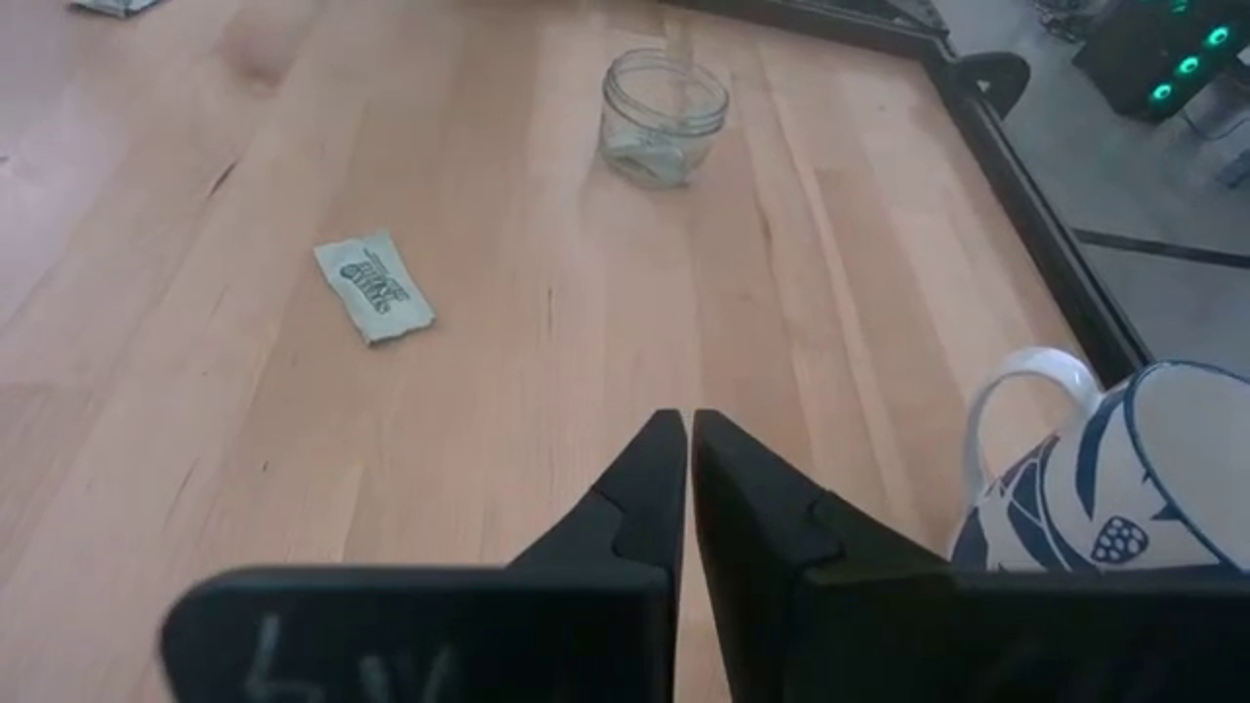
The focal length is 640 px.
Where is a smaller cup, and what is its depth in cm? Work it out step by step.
Pixel: (666, 98)
Edges: (625, 177), (683, 62)
Apparent span = sqrt((683 - 625)^2 + (177 - 62)^2) = 129 px
Physical span: about 7.5 cm
Distance from the camera = focal length * physical span / apparent span = 640 * 7.5 / 129 = 37.2 cm
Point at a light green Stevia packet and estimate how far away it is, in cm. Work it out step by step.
Pixel: (362, 266)
Edges: (344, 302), (405, 267)
Apparent span = sqrt((405 - 344)^2 + (302 - 267)^2) = 70 px
Physical span: about 3.2 cm
Distance from the camera = focal length * physical span / apparent span = 640 * 3.2 / 70 = 29.3 cm
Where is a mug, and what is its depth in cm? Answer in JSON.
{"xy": [1122, 498], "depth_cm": 18.4}
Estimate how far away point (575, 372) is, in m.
0.286
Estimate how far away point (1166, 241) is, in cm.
228.7
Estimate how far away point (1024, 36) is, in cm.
322.2
